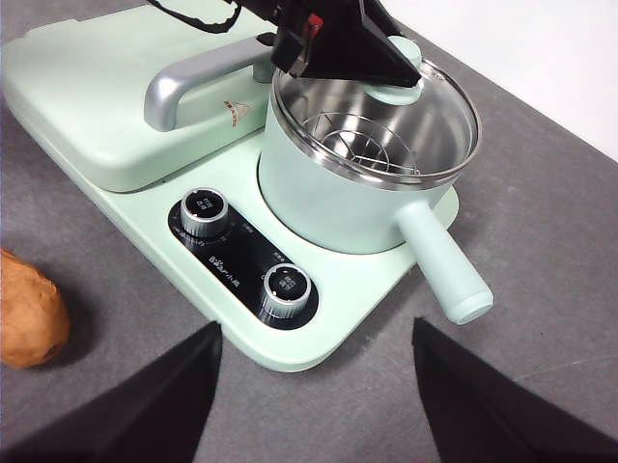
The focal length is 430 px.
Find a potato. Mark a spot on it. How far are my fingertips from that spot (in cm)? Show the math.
Where the fingertips would meet: at (320, 334), depth ≈ 12.3 cm
Potato: at (35, 317), depth ≈ 27.3 cm
Forward = object depth - fingertip depth = 27.3 - 12.3 = 15.0 cm
Right of the fingertips ≈ -17.7 cm
Down from the fingertips ≈ 2.5 cm
Distance = sqrt(forward^2 + right^2 + down^2) = sqrt(15.0^2 + (-17.7)^2 + 2.5^2) = 23.3 cm
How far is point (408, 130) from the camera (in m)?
0.366
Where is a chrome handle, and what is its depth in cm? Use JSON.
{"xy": [203, 68], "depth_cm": 32.5}
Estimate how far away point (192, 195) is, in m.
0.318
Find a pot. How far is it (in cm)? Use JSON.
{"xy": [368, 193], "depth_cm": 28.7}
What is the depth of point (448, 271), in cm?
27.7
